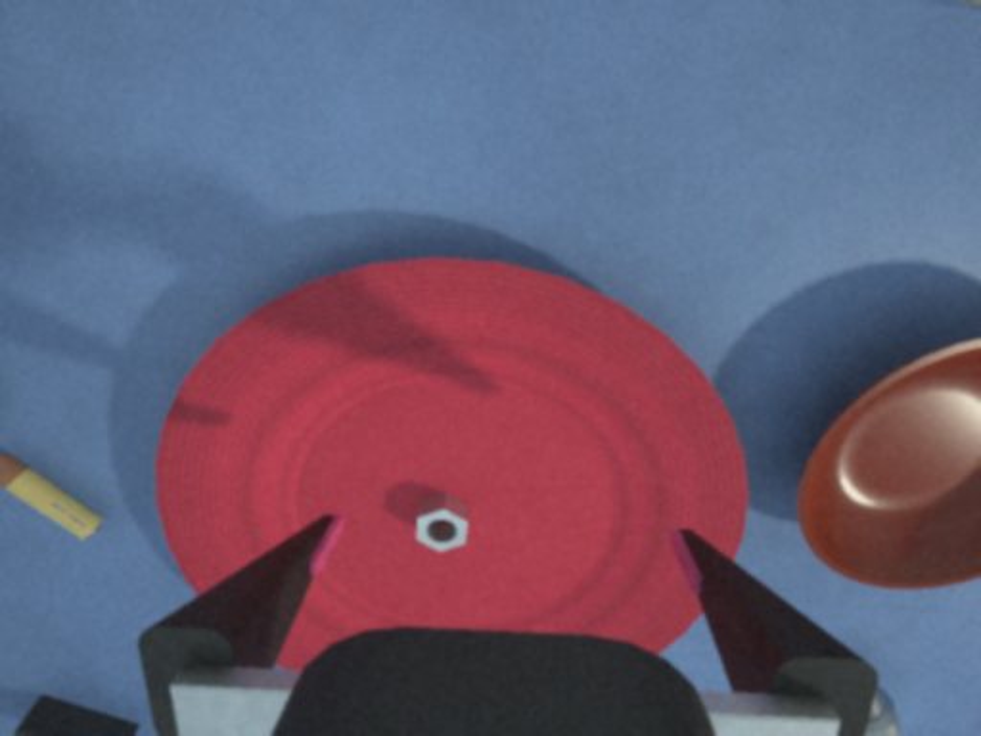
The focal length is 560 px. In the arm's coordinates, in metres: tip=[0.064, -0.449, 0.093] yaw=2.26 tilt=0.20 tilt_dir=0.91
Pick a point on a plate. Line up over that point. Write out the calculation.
Plate: pixel (472, 422)
Where the gripper would land: (502, 449)
Gap right in the image ≈ -0.011 m
Gap up in the image ≈ 0.012 m
Image right, in the arm's axes = (cos(yaw), sin(yaw)) = (cos(2.26), sin(2.26)) = (-0.636, 0.772)
Image up, in the arm's axes = (-sin(yaw), cos(yaw)) = (-0.772, -0.636)
Move = gap right · image right + gap up · image up = -0.011 · (-0.636, 0.772) + 0.012 · (-0.772, -0.636) = (-0.002, -0.016) m
Goal = tip + move = (0.064, -0.449) + (-0.002, -0.016) = (0.062, -0.465) m
Distance to move = √((-0.002)² + (-0.016)²) = 0.016 m
Lined up already (within 0.02 m)? 0.016 < 0.02, so yes
